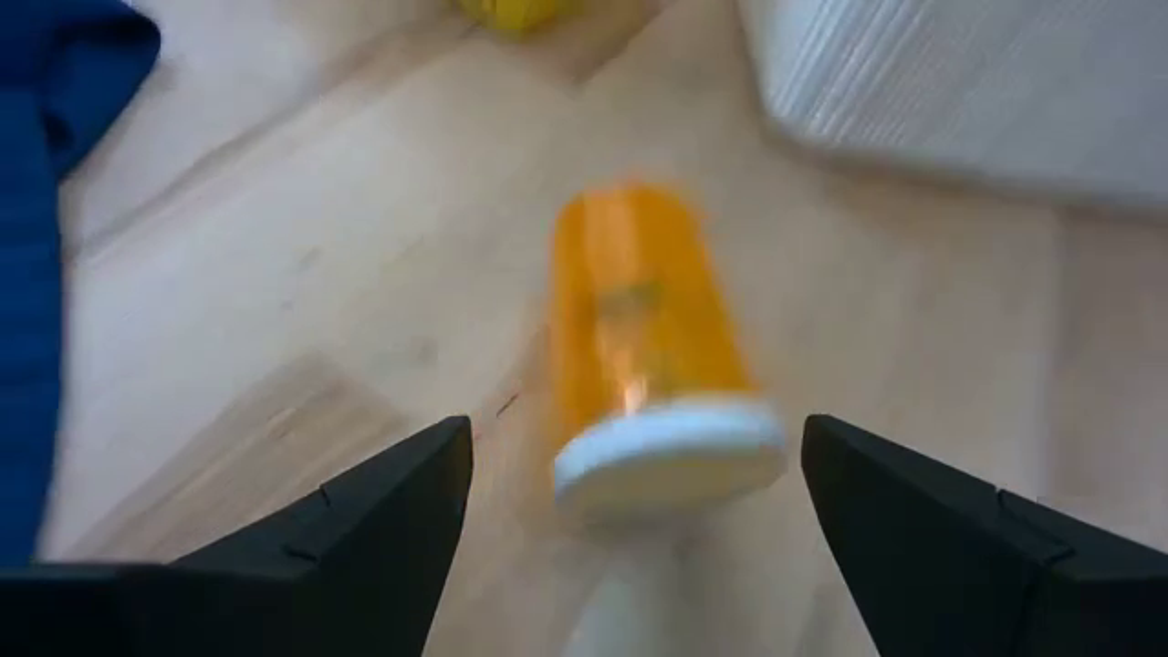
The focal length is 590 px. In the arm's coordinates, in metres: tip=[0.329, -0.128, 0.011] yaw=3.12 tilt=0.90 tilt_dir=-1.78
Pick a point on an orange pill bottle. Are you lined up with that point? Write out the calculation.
Orange pill bottle: at (667, 422)
Going straight down, the gripper lands at: (643, 437)
Gap right in the picture ≈ 0.001 m
Gap up in the picture ≈ -0.002 m
Picture right, in the arm's axes = (cos(yaw), sin(yaw)) = (cos(3.12), sin(3.12)) = (-1.000, 0.022)
Picture up, in the arm's axes = (-sin(yaw), cos(yaw)) = (-0.022, -1.000)
Move = gap right × picture right + gap up × picture up = 0.001 × (-1.000, 0.022) + (-0.002) × (-0.022, -1.000) = (-0.001, 0.002) m
New position = tip + move = (0.329, -0.128) + (-0.001, 0.002) = (0.328, -0.126) m
Distance to move = √((-0.001)² + 0.002²) = 0.002 m
Lined up (within 0.02 m)? 0.002 < 0.02, so yes
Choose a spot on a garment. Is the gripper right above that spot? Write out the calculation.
Garment: at (79, 44)
Going straight down, the gripper lands at: (643, 437)
Gap right in the picture ≈ -0.145 m
Gap up in the picture ≈ 0.109 m
Picture right, in the arm's axes = (cos(yaw), sin(yaw)) = (cos(3.12), sin(3.12)) = (-1.000, 0.022)
Picture up, in the arm's axes = (-sin(yaw), cos(yaw)) = (-0.022, -1.000)
Move = gap right × picture right + gap up × picture up = -0.145 × (-1.000, 0.022) + 0.109 × (-0.022, -1.000) = (0.143, -0.112) m
New position = tip + move = (0.329, -0.128) + (0.143, -0.112) = (0.472, -0.240) m
Distance to move = √(0.143² + (-0.112)²) = 0.182 m
Lined up (within 0.02 m)? 0.182 ≥ 0.02, so no
